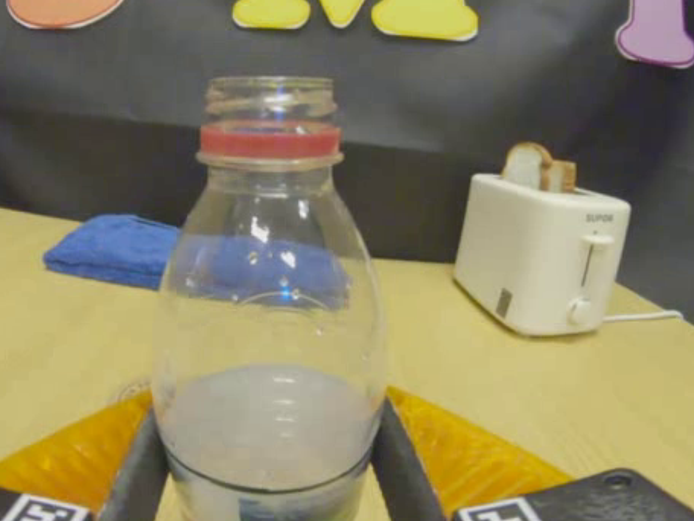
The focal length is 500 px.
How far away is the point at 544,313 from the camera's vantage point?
1.575ft

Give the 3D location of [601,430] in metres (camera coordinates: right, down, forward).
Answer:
(0.195, 0.154, 0.315)

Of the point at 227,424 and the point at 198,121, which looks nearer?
the point at 227,424

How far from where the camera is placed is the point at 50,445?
97 millimetres

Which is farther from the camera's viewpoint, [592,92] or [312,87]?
[592,92]

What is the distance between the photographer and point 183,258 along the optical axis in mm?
107

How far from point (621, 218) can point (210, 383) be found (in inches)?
18.59

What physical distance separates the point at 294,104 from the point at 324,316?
0.171 ft

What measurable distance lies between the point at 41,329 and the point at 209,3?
0.592 meters

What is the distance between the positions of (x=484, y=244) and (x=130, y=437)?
520 mm

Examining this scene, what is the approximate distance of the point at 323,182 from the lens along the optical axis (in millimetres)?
109

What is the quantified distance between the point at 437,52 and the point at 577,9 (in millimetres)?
233

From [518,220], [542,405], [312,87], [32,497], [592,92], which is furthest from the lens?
[592,92]

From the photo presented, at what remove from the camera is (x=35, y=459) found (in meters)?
0.090

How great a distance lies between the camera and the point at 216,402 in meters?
0.105

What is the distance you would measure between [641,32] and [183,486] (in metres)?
0.777

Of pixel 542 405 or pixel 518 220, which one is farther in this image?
pixel 518 220

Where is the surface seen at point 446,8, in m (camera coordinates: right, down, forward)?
(0.155, -0.395, 0.598)

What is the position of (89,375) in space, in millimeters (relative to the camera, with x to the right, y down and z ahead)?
(-189, 108, 326)

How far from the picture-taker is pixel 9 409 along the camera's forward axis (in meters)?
0.267

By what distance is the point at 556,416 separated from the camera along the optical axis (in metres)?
0.339

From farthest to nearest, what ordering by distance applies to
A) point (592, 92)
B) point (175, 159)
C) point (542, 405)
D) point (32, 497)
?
point (175, 159) > point (592, 92) > point (542, 405) > point (32, 497)

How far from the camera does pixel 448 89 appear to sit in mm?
631
